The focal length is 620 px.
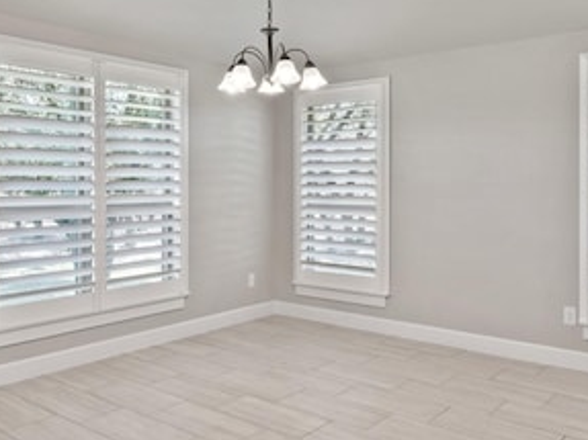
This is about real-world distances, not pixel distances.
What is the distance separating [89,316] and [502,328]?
3227 millimetres

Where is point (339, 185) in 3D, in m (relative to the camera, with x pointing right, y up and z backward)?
(0.41, 0.34, -5.88)

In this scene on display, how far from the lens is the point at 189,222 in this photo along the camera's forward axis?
5.46 metres

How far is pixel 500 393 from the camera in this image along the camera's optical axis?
4.14 metres

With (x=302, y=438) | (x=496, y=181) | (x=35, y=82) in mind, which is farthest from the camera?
(x=496, y=181)

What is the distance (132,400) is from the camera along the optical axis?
12.8ft

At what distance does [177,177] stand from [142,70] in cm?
94

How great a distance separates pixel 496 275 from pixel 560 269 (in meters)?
0.49

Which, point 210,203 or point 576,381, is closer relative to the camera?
point 576,381

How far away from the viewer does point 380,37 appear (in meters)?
5.18

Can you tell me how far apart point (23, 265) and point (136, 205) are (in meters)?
1.04

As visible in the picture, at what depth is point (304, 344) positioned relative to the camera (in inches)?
208

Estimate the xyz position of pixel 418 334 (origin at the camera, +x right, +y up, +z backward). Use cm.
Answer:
(107, -98, -547)

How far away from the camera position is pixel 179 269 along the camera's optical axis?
5.35m

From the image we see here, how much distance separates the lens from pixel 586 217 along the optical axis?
14.9ft

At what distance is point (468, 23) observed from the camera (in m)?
4.73

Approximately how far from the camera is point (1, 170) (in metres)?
4.02

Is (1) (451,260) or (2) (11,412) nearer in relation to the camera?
(2) (11,412)

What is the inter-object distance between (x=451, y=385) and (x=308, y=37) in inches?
121

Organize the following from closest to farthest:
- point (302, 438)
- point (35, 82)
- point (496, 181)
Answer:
1. point (302, 438)
2. point (35, 82)
3. point (496, 181)

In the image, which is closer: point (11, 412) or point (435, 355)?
point (11, 412)

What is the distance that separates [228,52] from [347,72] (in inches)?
45.8

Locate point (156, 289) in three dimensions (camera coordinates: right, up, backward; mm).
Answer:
(-1155, -573, -5158)
